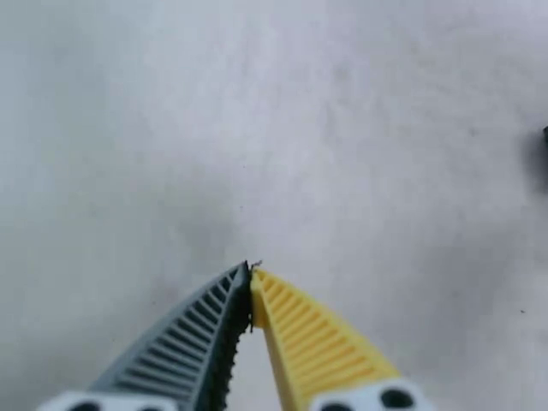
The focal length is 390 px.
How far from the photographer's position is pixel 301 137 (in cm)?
17.6

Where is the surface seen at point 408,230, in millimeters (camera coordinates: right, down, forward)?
(58, 10, 169)

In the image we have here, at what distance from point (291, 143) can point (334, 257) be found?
0.055 m

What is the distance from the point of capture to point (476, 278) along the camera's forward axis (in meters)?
0.165

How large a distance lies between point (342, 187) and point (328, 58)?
0.061 metres

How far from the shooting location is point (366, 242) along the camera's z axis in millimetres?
169

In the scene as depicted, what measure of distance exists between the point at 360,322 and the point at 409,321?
0.82 inches

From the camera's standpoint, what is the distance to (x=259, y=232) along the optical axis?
171mm

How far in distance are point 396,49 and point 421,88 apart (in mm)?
22

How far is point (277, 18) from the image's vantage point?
18.4 centimetres

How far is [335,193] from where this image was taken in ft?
0.565

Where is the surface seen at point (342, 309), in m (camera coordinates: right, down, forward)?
(0.029, 0.044, 0.165)

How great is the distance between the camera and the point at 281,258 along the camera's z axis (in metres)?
0.169

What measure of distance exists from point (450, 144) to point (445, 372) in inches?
3.85

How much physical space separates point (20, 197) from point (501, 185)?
21.3cm

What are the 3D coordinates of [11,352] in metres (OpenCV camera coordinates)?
(-0.112, 0.062, 0.164)

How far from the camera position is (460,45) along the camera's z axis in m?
0.179

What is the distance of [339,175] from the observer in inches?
6.81
